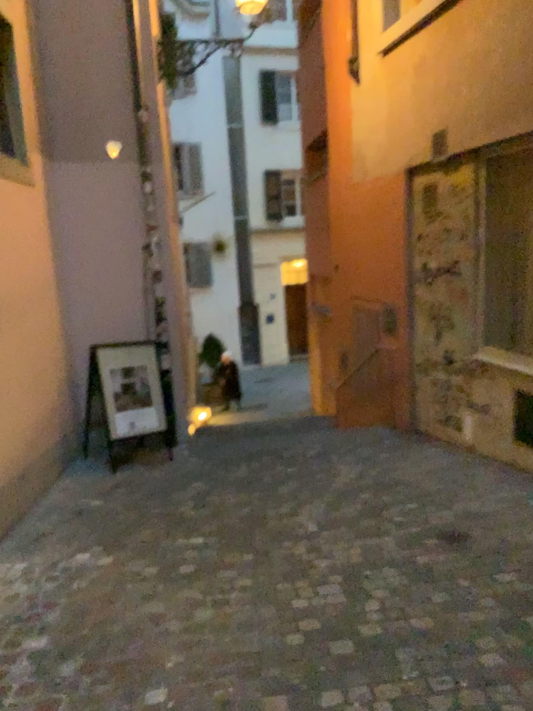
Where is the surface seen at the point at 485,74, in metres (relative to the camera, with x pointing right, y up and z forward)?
(1.57, 1.95, 4.23)

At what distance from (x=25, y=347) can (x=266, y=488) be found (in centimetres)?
213

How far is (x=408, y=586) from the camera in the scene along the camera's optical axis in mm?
2770

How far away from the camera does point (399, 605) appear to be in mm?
2605

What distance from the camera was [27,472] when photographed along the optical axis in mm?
4395

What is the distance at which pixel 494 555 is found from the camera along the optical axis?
3.00 m

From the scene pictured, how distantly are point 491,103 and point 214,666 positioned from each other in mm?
3968

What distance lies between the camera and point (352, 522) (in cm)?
365

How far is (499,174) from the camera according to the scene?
14.9 feet

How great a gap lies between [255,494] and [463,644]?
2.24 m

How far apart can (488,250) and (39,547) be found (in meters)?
3.95

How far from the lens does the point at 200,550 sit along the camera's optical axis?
3381mm

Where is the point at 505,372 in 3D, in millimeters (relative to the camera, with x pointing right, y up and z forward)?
(1806, -184, 4457)

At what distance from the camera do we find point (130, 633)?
8.32 feet

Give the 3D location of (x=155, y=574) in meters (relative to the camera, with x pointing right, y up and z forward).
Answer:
(-0.57, -1.18, 3.07)

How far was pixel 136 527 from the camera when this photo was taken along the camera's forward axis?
3760 mm

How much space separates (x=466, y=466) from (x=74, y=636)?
3.08m

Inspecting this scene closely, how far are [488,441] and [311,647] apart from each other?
9.14 feet
